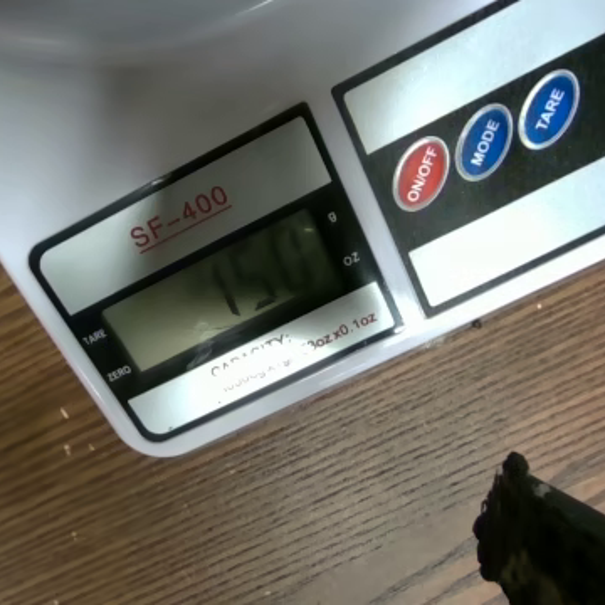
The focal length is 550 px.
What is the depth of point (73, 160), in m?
0.113
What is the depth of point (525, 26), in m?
0.107
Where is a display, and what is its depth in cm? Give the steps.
Location: (271, 271)
Opposite edges: (123, 343), (324, 250)
Span in the image = √((324 - 123)² + (343 - 250)²) = 221 px
Physical span ≈ 5.0 cm
Distance = focal length × physical span / span in the image = 550 × 5.0 / 221 = 12.4 cm
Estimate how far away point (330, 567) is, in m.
0.159
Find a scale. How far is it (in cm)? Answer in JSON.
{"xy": [278, 182], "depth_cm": 11.5}
